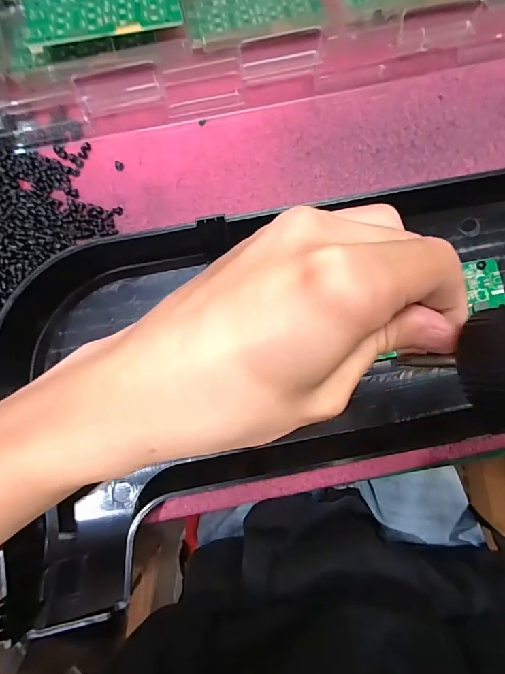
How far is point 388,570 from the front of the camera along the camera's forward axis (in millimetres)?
356

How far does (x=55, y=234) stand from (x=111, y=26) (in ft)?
0.425

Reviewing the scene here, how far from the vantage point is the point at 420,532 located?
386 mm

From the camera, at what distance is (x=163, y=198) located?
0.859ft

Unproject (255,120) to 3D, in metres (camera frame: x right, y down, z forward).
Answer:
(0.002, -0.144, 0.271)

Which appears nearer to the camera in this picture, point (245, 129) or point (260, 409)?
point (260, 409)

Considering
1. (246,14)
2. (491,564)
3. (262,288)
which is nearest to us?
(262,288)

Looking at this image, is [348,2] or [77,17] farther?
[348,2]

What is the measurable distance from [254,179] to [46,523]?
239 mm

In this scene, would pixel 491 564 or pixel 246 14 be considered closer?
pixel 246 14

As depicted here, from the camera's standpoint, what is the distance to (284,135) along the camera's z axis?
27.0 centimetres

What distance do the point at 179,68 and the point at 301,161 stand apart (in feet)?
0.316

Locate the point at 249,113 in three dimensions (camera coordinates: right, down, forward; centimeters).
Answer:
(-0.2, -15.0, 27.2)

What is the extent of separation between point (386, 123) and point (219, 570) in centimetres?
40.2

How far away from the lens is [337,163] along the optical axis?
26.9 centimetres

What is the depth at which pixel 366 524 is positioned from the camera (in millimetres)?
395

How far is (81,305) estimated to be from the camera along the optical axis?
243 millimetres

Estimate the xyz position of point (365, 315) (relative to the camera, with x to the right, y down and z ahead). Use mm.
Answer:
(29, -6, 106)

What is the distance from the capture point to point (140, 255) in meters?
0.250

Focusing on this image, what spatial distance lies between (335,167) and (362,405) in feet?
0.506

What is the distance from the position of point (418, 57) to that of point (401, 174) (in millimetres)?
85

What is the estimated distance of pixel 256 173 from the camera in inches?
10.42

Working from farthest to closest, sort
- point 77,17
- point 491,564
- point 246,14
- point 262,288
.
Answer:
point 491,564 > point 246,14 > point 77,17 > point 262,288
